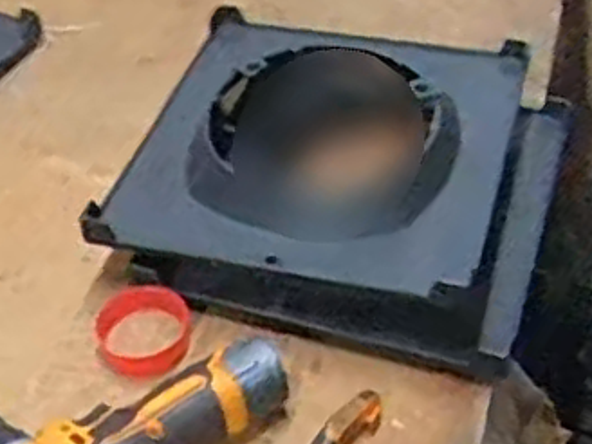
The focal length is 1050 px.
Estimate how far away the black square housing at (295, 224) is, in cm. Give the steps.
Endpoints: (85, 205), (524, 315)
Actual size: about 37.6 cm
Size in pixels = sqrt((524 - 85)^2 + (315 - 205)^2) = 453 px
Distance from the camera = focal length * actual size / size in pixels = 1050 * 37.6 / 453 = 87.2 cm
